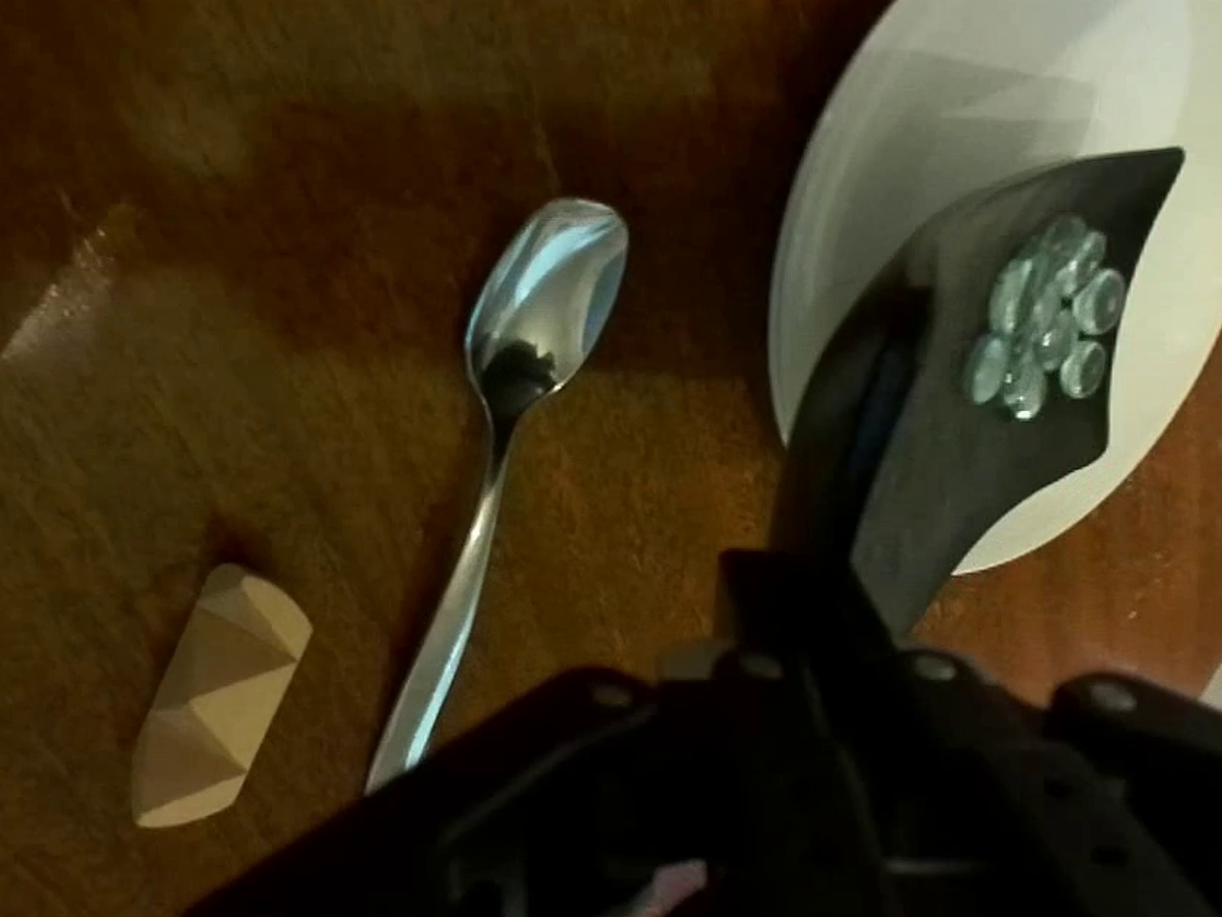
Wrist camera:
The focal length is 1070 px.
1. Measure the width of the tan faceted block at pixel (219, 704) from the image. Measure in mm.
32 mm
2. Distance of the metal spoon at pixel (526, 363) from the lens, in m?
0.297 m
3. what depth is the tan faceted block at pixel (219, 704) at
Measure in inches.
11.0 in
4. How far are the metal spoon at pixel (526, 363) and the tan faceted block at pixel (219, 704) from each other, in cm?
12.2 cm
